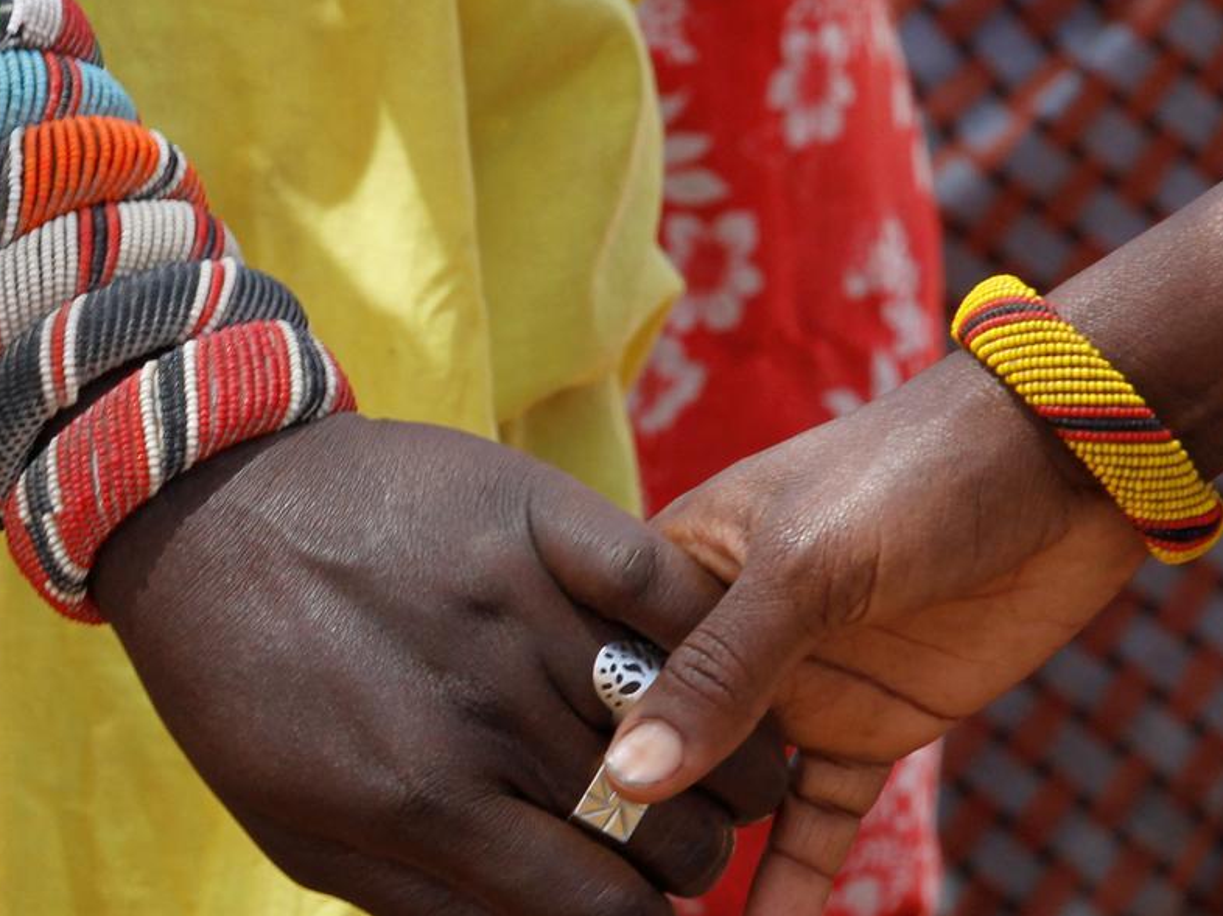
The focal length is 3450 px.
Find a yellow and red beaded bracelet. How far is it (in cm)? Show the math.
Pixel: (1093, 417)
Endpoints: (976, 290), (1211, 543)
Span in pixels = sqrt((1211 - 976)**2 + (543 - 290)**2) = 345 px
True span ~ 7.4 cm
Depth = focal length * true span / span in pixels = 3450 * 7.4 / 345 = 74.0 cm
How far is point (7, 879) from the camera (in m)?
0.794
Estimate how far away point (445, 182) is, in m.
0.794
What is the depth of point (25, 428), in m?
0.707
